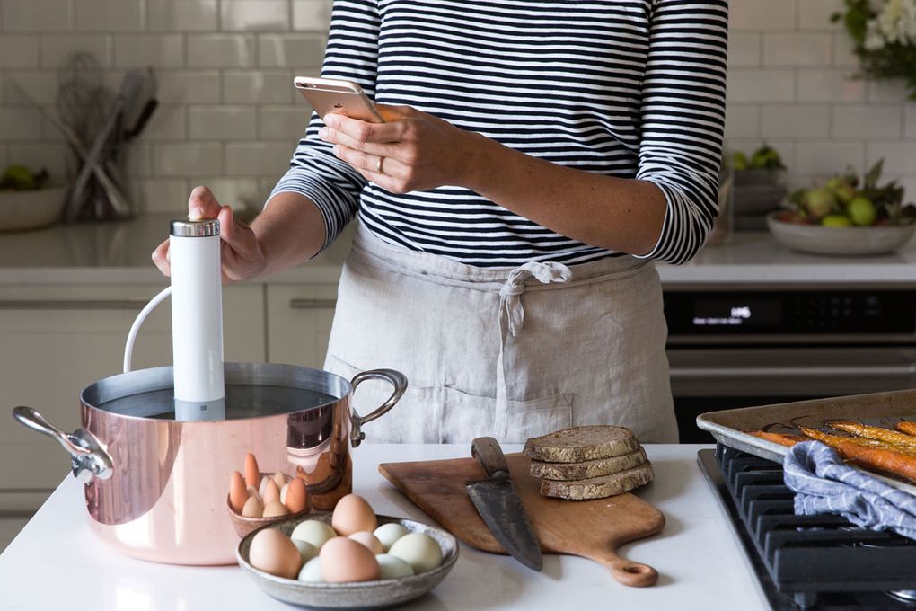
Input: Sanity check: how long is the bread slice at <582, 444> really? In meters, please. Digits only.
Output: 0.11
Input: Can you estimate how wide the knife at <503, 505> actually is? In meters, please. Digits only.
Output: 0.04
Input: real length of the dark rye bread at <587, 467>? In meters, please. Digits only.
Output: 0.11
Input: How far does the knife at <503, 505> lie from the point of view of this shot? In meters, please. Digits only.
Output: 1.61
